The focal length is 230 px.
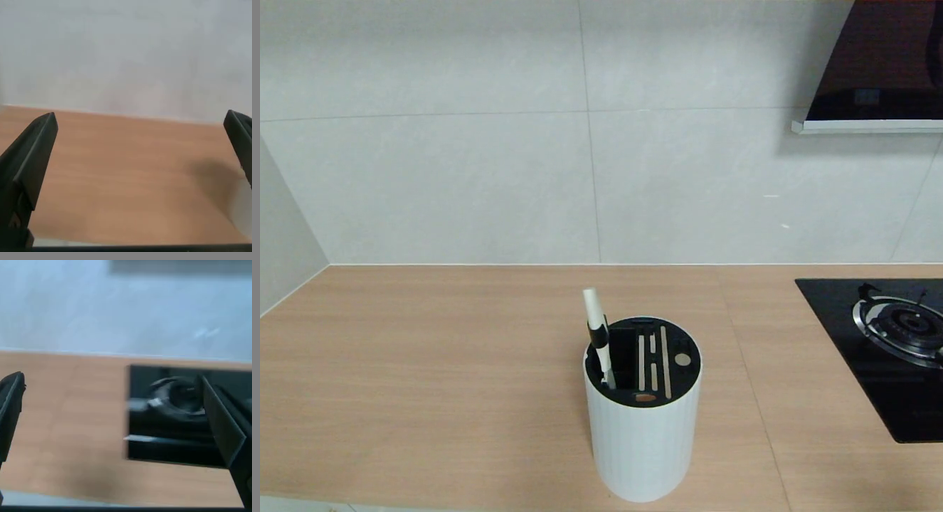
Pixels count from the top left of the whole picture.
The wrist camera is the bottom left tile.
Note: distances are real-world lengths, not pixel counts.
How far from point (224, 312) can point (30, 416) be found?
70.9 cm

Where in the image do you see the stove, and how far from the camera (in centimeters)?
(200, 424), 61.5 centimeters

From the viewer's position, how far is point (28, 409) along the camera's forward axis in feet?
2.004

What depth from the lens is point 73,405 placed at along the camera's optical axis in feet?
2.092

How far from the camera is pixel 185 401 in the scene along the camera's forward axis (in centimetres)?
67.8

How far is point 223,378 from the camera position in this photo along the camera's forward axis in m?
0.802

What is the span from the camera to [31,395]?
660mm

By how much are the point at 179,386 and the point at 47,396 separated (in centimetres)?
40.5

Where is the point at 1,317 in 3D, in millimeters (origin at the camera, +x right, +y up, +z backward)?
(-480, 268, -824)

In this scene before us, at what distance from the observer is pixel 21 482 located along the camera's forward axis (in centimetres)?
43.7

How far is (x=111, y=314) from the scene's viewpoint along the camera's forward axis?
0.815 m

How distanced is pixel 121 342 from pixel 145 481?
55.0cm

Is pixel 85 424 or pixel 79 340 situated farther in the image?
pixel 79 340

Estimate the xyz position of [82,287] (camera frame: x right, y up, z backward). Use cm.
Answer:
(-14.7, 33.5, -75.7)

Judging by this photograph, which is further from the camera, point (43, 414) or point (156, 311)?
point (156, 311)

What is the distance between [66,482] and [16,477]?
10.4cm

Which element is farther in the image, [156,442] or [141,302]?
[141,302]

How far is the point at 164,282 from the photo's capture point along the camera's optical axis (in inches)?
29.60
